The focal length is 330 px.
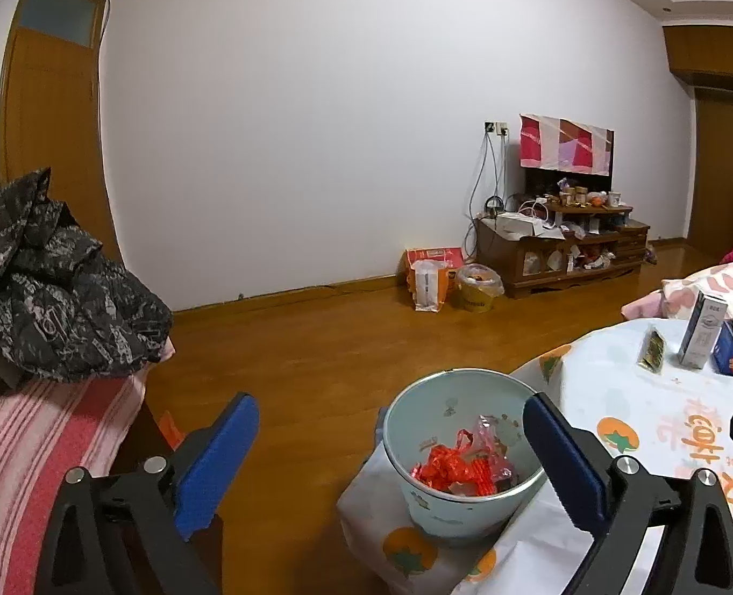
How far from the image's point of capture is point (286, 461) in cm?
103.6

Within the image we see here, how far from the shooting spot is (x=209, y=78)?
147.2 centimetres

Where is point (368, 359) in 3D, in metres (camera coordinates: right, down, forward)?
(0.006, 0.291, 1.532)

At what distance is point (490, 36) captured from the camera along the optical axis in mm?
1595

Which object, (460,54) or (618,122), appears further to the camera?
(618,122)

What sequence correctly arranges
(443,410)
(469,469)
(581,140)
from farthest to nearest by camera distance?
1. (581,140)
2. (443,410)
3. (469,469)

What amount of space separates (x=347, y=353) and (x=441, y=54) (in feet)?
6.19

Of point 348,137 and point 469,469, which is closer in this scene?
point 469,469

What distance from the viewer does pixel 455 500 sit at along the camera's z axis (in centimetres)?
28.4

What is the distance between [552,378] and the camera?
45.4cm

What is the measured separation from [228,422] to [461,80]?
7.400 ft

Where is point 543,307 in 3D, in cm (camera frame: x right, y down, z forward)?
(105.9, 5.5, 178.3)

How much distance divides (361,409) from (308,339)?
59.3 centimetres

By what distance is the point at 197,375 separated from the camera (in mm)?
1489

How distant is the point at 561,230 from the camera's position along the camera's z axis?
1760mm

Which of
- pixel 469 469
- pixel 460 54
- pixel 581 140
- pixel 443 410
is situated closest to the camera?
pixel 469 469

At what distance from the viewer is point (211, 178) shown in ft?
5.68

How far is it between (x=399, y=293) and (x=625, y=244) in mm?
1824

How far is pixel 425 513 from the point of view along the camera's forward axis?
342mm

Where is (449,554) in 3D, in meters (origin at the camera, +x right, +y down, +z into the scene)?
(0.118, 0.390, 0.378)

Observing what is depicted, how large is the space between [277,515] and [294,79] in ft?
6.79

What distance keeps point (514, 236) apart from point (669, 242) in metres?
2.84

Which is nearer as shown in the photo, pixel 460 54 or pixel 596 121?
pixel 460 54
